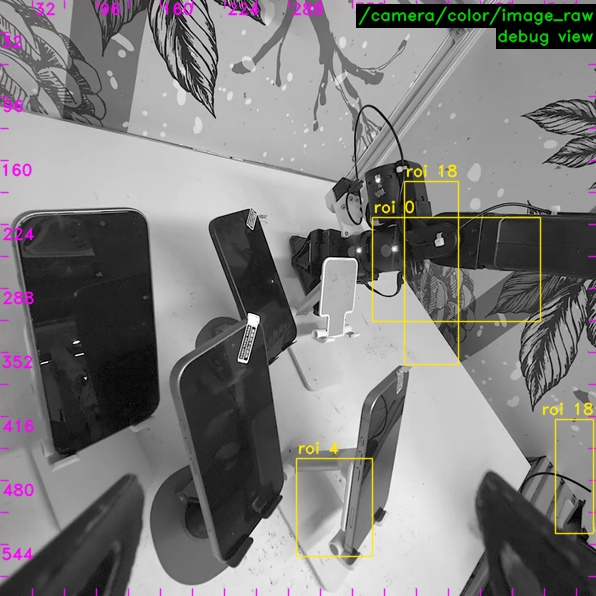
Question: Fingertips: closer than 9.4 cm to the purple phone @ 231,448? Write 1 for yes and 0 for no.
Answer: 0

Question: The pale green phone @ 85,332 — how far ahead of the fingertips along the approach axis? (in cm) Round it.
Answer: 12 cm

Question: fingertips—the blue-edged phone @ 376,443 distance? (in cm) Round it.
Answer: 20 cm

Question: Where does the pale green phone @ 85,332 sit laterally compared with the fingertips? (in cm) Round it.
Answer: left: 13 cm

